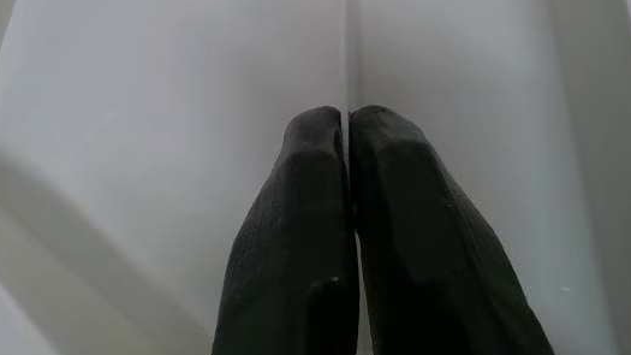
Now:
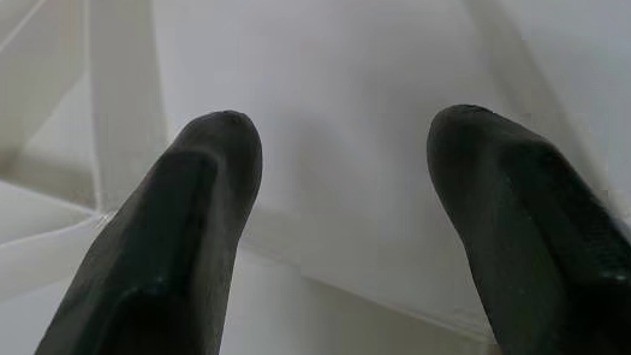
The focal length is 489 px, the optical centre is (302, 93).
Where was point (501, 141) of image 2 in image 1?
on the gripper
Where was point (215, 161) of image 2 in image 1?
on the gripper
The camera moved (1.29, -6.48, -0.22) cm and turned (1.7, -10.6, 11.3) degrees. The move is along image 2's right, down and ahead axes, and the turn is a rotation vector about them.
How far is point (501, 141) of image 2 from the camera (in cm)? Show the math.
Same point in image 1: it moves with the camera, so can't triangulate
Depth ≈ 7.7 cm
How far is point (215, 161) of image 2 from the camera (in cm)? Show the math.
Same point in image 1: it moves with the camera, so can't triangulate
Depth ≈ 7.5 cm
